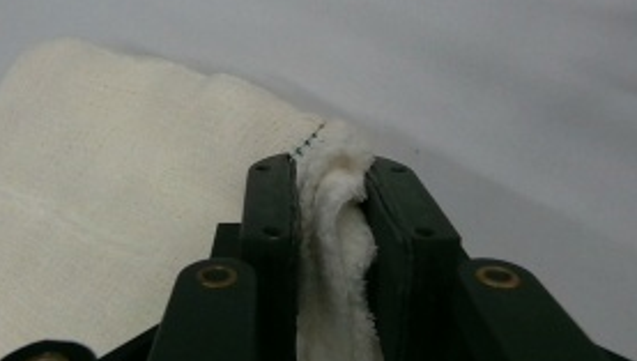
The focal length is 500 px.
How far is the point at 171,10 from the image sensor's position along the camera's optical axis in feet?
0.55

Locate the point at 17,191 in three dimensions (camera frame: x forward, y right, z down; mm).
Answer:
(109, -69, 3)

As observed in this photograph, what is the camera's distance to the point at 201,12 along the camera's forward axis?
6.44 inches

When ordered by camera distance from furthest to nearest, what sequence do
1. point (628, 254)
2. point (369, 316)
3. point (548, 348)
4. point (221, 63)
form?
1. point (221, 63)
2. point (628, 254)
3. point (369, 316)
4. point (548, 348)

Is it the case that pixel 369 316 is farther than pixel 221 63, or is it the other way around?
pixel 221 63

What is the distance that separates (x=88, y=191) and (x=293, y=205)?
4.9 cm

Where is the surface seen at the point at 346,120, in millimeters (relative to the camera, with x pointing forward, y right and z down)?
(132, 7, -16)

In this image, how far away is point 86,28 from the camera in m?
0.17

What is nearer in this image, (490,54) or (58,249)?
(58,249)

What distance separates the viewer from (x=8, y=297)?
0.308ft

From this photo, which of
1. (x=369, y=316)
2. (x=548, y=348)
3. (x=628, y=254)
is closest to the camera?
(x=548, y=348)

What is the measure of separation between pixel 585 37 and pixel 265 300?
10.7cm

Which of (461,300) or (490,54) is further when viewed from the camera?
(490,54)

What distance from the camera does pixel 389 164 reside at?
9.2 cm

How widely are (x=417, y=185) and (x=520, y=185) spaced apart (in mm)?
42

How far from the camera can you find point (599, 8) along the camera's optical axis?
130mm

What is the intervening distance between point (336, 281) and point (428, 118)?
0.195 ft

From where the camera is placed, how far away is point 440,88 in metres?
0.13

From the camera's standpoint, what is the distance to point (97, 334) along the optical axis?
8.7cm

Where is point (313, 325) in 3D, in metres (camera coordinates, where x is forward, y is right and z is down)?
(0.085, -0.001, 0.024)

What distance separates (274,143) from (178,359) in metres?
0.05

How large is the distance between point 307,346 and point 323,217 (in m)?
0.02

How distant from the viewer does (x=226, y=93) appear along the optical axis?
0.346 feet
